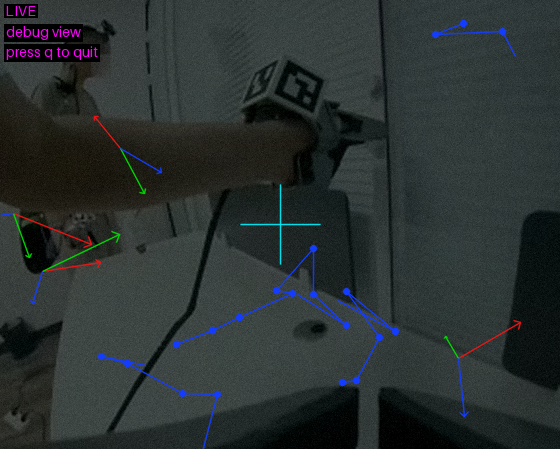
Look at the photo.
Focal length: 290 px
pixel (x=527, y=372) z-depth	0.270 m
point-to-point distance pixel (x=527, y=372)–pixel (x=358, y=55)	0.565 m
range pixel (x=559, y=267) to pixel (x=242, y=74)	0.879 m
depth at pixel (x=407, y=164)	0.428 m
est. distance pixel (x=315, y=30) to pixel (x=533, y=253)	0.557 m
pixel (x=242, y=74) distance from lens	0.832 m
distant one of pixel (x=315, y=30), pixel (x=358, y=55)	pixel (x=315, y=30)
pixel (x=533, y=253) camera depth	0.255 m
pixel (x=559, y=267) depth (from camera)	0.229 m
